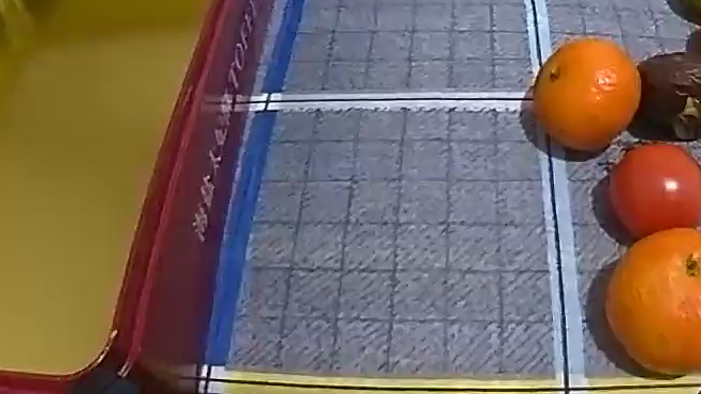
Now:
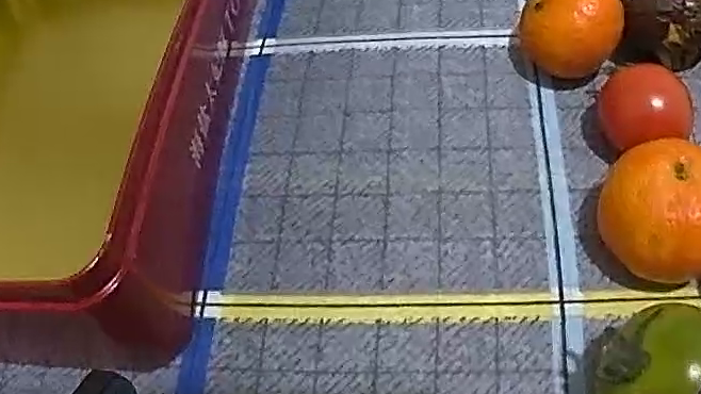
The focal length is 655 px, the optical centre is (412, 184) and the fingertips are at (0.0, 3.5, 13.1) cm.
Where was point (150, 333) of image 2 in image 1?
out of view
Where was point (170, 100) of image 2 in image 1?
[176, 170]
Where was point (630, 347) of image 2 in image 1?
out of view
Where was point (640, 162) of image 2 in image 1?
[652, 256]
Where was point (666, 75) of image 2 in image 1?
[681, 153]
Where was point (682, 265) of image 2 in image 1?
[689, 360]
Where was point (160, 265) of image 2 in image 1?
[164, 340]
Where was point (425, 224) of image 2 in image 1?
[432, 304]
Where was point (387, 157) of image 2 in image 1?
[394, 230]
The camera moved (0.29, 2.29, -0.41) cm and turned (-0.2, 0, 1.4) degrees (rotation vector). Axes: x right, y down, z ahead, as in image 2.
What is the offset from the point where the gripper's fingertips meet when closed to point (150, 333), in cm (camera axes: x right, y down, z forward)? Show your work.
In image 1: out of view, so can't triangulate
Depth by eye ≈ 15.9 cm
Right of the camera ≈ -6.9 cm
Down from the camera ≈ 3.9 cm
Offset = (right, down, depth) − fingertips = (-6.9, 3.9, 15.9) − (0.0, 3.5, 13.1) = (-6.9, 0.4, 2.8) cm
Between the fingers? no
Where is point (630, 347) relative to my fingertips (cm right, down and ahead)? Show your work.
In image 1: out of view, so can't triangulate
Depth by eye ≈ 14.0 cm
Right of the camera ≈ 5.0 cm
Down from the camera ≈ 3.7 cm
Offset = (right, down, depth) − fingertips = (5.0, 3.7, 14.0) − (0.0, 3.5, 13.1) = (5.0, 0.2, 0.9) cm
Between the fingers? maybe
